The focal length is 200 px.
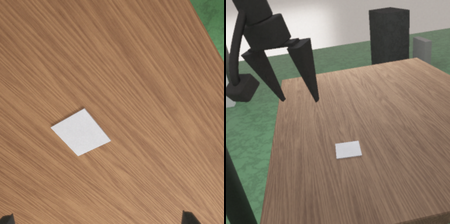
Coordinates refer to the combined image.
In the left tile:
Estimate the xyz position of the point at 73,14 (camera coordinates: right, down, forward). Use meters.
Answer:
(-0.037, -0.095, 0.198)

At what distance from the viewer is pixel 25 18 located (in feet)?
0.677

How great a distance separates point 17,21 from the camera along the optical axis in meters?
0.209

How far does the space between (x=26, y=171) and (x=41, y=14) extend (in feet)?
0.786

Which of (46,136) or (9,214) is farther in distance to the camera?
(9,214)

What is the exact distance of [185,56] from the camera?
205 millimetres

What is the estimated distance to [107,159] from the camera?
11.59 inches

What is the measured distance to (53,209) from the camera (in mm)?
378

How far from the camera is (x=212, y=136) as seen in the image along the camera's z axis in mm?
251

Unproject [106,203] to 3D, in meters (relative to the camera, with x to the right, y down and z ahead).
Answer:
(-0.009, 0.158, 0.349)

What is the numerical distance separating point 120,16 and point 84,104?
10.9 cm

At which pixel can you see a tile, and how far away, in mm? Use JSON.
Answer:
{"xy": [80, 132], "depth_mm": 272}

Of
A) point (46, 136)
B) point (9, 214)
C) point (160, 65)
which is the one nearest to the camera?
point (160, 65)

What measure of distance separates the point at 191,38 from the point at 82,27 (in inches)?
4.26

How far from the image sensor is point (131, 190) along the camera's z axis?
1.064 ft

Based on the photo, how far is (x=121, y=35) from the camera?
20.2 cm

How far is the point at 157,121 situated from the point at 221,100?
7.6cm
